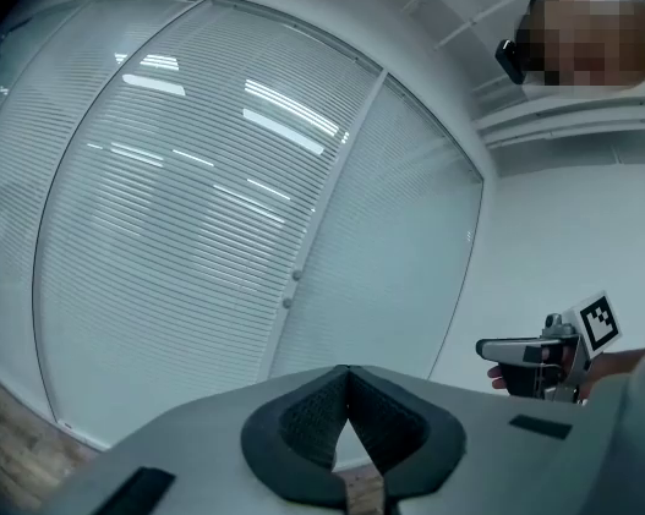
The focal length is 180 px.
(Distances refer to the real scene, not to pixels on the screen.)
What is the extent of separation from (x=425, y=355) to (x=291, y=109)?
169.1 centimetres

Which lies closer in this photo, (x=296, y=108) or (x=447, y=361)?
(x=296, y=108)

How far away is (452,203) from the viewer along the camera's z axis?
3.892ft

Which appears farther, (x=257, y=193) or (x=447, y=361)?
(x=447, y=361)

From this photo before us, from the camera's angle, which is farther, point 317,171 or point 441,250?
point 441,250

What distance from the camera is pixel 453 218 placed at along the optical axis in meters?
1.187

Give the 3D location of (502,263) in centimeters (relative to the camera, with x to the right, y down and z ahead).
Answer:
(141.6, 1.5, 106.8)

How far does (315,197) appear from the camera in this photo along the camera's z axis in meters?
0.811

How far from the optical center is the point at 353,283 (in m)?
0.886

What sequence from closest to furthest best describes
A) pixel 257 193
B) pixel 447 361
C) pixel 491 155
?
pixel 257 193, pixel 447 361, pixel 491 155

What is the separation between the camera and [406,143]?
1.022 m

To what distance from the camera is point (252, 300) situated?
2.347 feet

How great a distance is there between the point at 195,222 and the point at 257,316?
1.441 feet

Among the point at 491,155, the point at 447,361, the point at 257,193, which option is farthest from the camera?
the point at 491,155

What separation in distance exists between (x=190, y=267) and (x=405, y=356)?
1.261 metres

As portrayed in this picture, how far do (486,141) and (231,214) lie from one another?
219.3 centimetres

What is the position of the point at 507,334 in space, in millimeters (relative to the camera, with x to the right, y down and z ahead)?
(1271, 514, 836)

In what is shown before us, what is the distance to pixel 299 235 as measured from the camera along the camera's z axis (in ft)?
2.585

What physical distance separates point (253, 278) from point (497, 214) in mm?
1989

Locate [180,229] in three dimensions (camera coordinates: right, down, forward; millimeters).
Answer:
(-536, -114, 623)

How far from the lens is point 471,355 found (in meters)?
0.952

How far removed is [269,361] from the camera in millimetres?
722

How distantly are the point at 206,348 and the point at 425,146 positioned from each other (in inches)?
66.96
